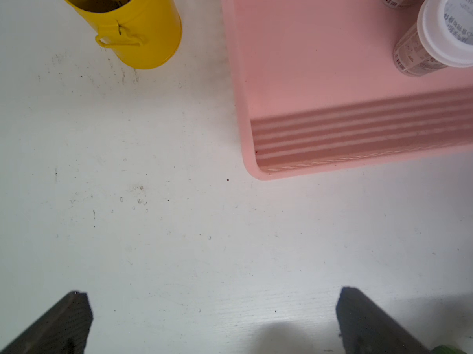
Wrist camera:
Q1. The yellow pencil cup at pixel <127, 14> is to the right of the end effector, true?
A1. no

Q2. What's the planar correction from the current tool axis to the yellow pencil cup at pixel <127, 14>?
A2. left 73 mm; up 85 mm

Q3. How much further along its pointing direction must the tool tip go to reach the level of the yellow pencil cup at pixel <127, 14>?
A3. 183 mm

